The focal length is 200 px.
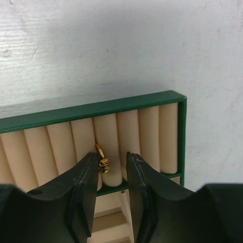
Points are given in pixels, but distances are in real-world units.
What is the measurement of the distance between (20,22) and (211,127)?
176 mm

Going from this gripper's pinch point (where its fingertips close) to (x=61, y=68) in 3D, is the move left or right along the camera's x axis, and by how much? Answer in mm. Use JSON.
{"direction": "left", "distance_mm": 33}

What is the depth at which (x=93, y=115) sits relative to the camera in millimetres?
133

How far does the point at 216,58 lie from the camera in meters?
0.165

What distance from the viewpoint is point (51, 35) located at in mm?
129

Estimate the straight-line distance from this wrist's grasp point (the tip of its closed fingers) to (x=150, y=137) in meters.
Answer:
0.032

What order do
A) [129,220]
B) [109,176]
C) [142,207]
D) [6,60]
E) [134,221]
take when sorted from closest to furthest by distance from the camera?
[142,207] < [134,221] < [6,60] < [109,176] < [129,220]

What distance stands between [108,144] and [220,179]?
0.461 ft

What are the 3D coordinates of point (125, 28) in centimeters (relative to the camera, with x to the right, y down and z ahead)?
(0.3, -6.5, 13.9)

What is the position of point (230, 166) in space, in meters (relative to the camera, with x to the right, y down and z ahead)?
(0.113, 0.047, 0.212)

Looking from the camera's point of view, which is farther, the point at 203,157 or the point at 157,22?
the point at 203,157

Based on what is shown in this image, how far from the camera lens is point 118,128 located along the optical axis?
0.481ft

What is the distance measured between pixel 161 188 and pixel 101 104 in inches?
3.34

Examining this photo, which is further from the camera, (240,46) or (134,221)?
(240,46)

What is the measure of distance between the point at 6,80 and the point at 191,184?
0.192m

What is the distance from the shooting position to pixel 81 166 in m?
0.101

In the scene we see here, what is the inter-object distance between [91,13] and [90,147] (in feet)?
0.300

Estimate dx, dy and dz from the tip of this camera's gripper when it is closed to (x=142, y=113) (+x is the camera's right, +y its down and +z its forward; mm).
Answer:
(24, -24, -4)

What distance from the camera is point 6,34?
122mm

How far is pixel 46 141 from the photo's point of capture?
0.133 meters

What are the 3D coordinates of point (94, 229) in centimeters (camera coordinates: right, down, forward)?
(-2.5, 10.0, 18.3)

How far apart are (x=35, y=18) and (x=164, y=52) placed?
9.3 cm

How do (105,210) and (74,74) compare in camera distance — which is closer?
(74,74)

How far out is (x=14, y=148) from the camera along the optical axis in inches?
5.06

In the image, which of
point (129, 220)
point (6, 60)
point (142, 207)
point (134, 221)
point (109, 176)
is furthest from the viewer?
point (129, 220)

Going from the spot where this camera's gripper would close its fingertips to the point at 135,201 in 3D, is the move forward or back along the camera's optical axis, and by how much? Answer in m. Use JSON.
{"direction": "back", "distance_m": 0.060}

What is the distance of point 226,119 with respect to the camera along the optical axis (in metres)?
0.189
